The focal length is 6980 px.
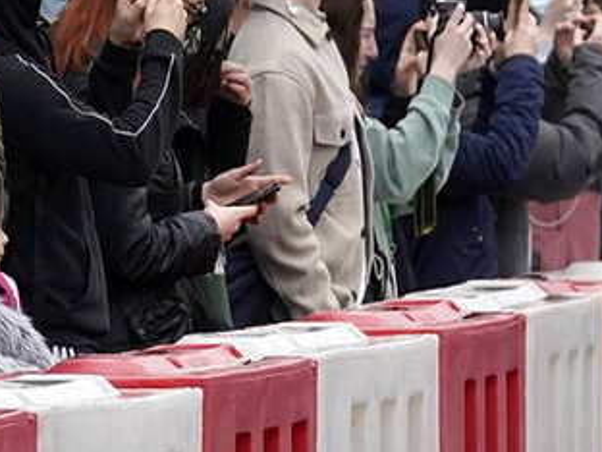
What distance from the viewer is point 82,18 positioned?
17189 millimetres

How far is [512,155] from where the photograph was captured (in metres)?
19.6

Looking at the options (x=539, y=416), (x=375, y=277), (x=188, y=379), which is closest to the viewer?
(x=188, y=379)

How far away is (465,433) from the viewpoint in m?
15.2

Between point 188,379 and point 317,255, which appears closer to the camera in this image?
point 188,379

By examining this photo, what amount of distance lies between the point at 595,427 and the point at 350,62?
249 centimetres

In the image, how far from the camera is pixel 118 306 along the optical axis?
1671 centimetres

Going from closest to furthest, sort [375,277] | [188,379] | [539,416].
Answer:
[188,379] → [539,416] → [375,277]

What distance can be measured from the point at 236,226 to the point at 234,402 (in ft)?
12.2

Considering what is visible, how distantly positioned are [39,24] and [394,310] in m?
1.28

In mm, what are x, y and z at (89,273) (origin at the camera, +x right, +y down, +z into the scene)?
(-486, 109, 16057)

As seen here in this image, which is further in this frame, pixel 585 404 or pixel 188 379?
pixel 585 404

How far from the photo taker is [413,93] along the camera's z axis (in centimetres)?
1972

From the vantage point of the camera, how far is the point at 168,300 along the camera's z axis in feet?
55.5

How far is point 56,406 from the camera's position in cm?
1194

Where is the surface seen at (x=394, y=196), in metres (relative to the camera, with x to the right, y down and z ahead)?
(0.25, -0.08, 18.76)

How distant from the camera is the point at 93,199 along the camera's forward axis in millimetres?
16565

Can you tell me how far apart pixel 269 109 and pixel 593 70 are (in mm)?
3347

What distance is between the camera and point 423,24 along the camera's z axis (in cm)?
1934

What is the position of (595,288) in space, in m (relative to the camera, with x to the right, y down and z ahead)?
(0.73, 0.15, 17.23)

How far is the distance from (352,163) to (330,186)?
13 cm

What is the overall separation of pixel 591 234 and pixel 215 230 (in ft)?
18.1

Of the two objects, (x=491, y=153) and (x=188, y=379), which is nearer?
(x=188, y=379)
